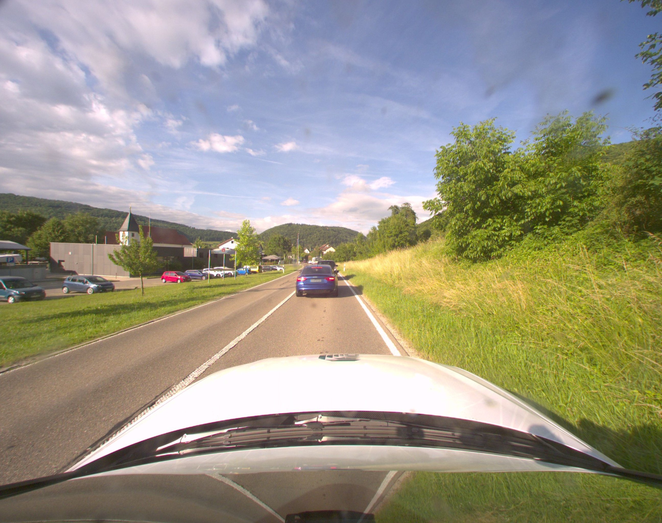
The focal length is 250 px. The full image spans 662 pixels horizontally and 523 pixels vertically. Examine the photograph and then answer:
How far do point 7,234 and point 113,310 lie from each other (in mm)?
85872

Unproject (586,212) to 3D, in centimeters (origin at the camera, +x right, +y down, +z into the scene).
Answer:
(836, -156, 825)

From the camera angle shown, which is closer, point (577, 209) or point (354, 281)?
point (577, 209)

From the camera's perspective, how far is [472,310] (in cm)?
551

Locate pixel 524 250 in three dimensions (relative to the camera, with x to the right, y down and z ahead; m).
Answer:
(7.11, -0.34, 9.30)

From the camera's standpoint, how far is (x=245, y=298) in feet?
34.2

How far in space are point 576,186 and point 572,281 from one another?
214 inches

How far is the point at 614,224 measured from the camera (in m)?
6.74

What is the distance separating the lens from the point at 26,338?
5994mm

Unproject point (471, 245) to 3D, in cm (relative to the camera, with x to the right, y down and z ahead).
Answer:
(569, -61, 1037)

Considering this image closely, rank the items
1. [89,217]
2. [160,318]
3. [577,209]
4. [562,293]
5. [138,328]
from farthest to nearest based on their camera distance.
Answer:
1. [89,217]
2. [577,209]
3. [160,318]
4. [138,328]
5. [562,293]

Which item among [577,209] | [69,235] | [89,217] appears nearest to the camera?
[577,209]

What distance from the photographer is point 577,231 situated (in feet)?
27.5

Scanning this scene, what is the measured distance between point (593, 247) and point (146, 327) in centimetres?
1169

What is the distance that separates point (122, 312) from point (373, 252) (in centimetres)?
3143

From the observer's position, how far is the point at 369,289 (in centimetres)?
1131

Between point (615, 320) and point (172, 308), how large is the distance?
35.2 ft

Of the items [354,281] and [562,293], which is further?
[354,281]

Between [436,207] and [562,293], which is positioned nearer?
[562,293]

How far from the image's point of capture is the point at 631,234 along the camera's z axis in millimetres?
6336

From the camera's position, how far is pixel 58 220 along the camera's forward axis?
52.8m

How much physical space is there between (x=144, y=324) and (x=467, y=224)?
12.5 metres

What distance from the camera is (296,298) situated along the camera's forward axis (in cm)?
1026
